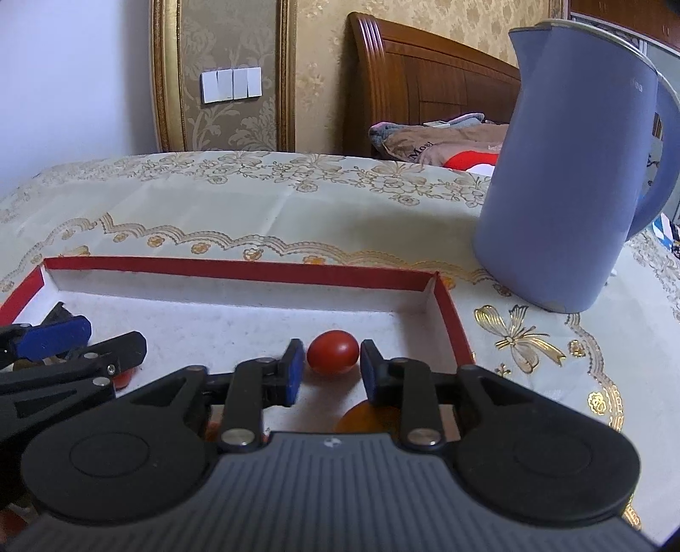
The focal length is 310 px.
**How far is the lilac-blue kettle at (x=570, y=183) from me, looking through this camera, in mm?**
179 millimetres

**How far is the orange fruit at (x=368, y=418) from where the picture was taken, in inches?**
4.3 inches

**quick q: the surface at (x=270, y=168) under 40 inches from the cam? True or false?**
true

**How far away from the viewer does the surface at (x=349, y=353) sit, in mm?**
143 millimetres

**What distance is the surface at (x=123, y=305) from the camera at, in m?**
0.202 metres

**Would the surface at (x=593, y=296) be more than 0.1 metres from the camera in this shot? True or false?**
true

